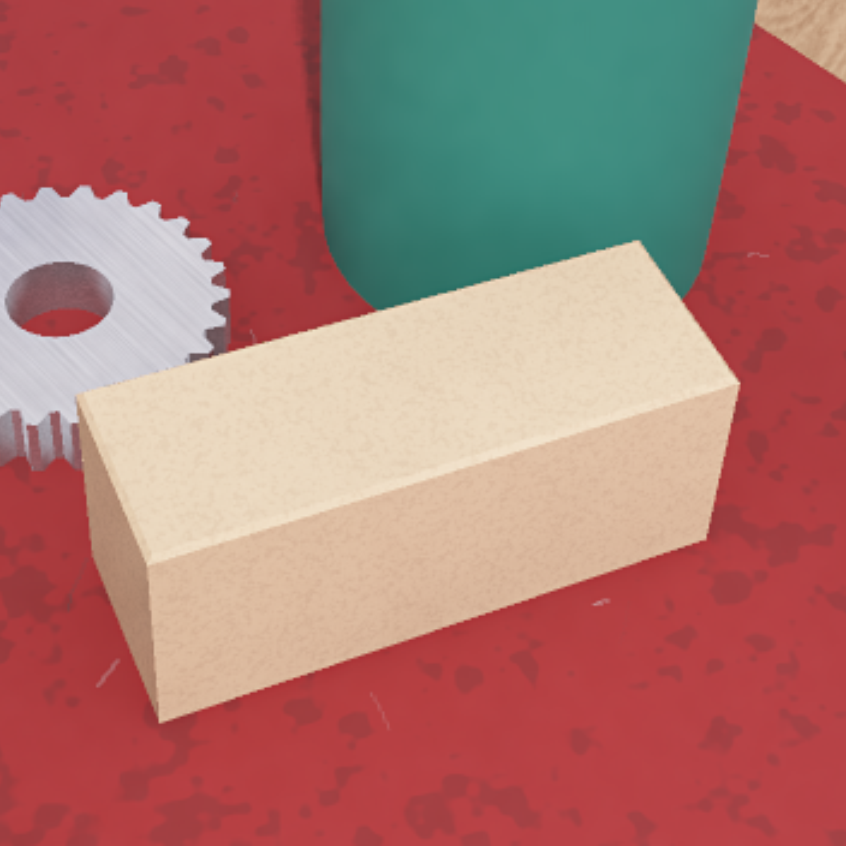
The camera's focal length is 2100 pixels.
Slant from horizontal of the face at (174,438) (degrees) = 0°
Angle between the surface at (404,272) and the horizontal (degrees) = 89°
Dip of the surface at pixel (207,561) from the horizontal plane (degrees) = 89°
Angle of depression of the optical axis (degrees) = 48°
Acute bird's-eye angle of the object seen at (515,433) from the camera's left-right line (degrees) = 23°
